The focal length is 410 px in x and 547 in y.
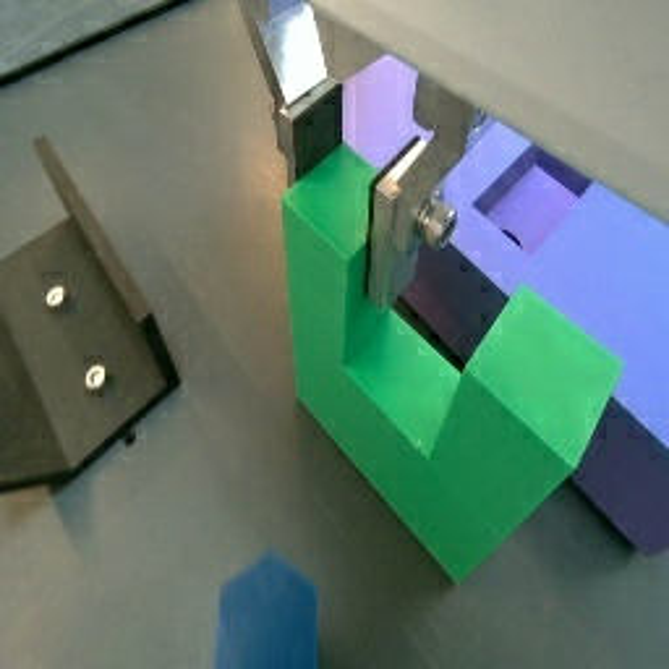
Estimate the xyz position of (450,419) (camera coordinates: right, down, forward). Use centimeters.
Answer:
(3.8, 2.0, 12.7)

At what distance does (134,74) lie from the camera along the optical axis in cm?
33.2

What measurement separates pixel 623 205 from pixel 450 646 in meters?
0.179

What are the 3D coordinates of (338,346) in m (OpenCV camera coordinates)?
(0.004, 0.003, 0.157)

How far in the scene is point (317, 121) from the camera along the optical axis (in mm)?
137

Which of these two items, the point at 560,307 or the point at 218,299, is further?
the point at 218,299

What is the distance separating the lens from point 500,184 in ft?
0.708

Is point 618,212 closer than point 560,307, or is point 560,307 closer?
point 560,307

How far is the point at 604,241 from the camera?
7.54 inches

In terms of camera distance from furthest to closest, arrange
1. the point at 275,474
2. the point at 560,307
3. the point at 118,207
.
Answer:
1. the point at 118,207
2. the point at 275,474
3. the point at 560,307

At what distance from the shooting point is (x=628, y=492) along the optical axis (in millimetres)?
169

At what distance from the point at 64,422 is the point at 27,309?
0.206ft

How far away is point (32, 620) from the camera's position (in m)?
0.168

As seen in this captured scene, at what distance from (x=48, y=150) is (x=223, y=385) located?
134mm

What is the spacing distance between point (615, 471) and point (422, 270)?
0.108 meters

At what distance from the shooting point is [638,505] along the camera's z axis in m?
0.168

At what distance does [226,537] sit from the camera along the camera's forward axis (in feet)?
0.602

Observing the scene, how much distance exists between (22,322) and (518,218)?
0.276 metres

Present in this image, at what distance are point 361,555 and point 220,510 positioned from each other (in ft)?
0.218

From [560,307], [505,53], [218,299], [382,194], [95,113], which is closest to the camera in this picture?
[505,53]

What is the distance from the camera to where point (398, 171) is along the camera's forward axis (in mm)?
118

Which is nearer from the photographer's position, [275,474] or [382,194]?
[382,194]

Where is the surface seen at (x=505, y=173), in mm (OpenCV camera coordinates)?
(95, -64, 215)
